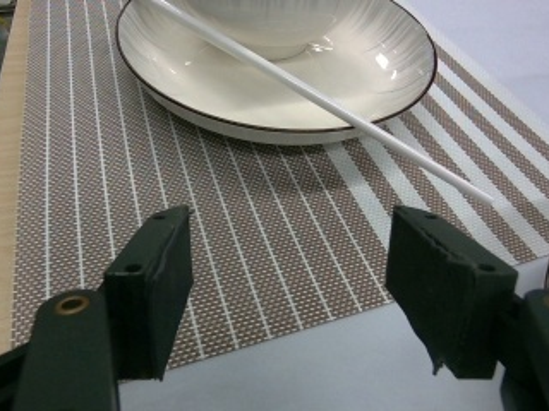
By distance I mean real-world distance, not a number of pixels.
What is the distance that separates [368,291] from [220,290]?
0.200 ft

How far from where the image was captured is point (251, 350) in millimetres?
137

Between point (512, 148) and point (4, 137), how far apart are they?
300mm

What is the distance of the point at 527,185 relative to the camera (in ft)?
0.673

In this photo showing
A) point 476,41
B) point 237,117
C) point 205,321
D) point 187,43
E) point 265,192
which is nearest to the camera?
point 205,321

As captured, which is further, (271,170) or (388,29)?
(388,29)

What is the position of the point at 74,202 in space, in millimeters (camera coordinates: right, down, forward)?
(-92, -1, 167)

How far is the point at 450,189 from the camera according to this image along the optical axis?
0.197 metres

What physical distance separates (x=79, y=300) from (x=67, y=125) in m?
0.166

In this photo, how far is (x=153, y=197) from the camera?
173 millimetres

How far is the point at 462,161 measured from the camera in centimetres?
21.1

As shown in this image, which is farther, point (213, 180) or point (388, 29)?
point (388, 29)

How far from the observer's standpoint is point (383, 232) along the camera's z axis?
17.6 cm

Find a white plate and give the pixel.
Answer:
[275,84]

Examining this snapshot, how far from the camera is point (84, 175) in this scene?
177 mm

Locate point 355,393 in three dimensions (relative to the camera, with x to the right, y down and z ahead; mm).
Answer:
(29, 67, 132)

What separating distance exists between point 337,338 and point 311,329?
0.010 m

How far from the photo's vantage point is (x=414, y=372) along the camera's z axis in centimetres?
13.9

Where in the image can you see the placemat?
(241,213)
